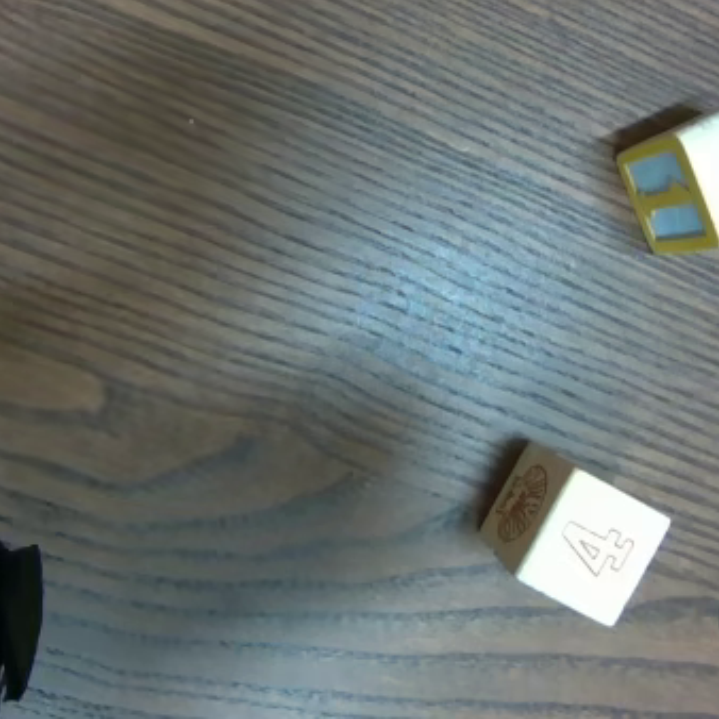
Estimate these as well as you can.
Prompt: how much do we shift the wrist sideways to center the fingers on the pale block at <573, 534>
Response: Just about 52 millimetres right.

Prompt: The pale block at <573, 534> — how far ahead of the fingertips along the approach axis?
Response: 55 millimetres from the fingertips.

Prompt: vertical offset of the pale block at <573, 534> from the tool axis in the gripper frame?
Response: Go 41 millimetres down.

